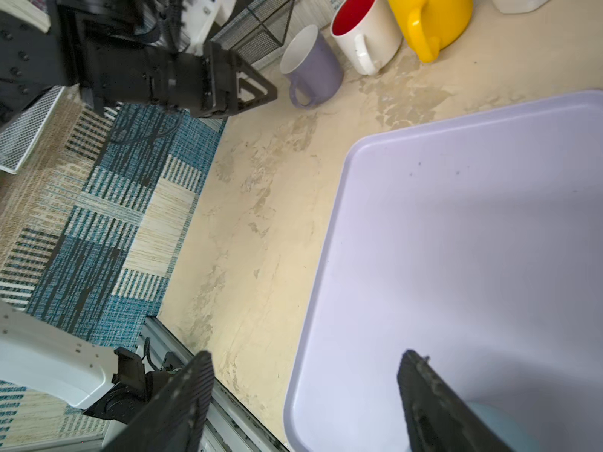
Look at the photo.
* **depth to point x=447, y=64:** 32cm.
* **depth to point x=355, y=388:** 28cm.
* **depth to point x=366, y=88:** 42cm.
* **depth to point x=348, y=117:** 42cm.
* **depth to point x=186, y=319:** 58cm.
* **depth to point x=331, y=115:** 46cm.
